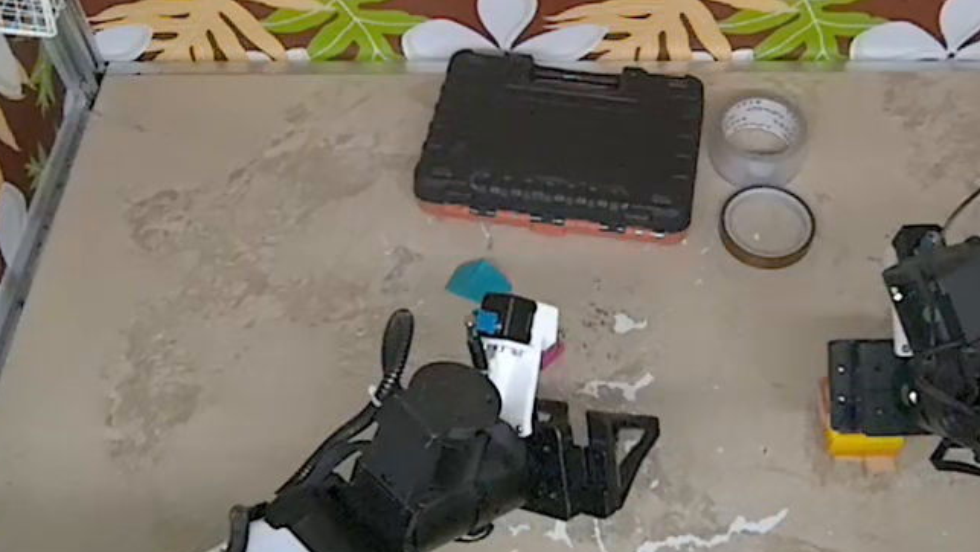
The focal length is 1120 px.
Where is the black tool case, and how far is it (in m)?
(604, 154), 1.087 m
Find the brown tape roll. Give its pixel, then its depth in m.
(764, 226), 1.093 m
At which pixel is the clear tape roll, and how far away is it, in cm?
(759, 138), 116.4 cm
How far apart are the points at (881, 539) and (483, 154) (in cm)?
49.4
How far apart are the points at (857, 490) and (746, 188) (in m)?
0.315
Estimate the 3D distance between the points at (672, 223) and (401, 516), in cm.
47.9
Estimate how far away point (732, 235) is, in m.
1.071
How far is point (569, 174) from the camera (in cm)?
105.8
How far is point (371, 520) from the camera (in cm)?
66.0
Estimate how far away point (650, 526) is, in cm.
90.7
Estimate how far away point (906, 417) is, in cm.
77.3
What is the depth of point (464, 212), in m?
1.071
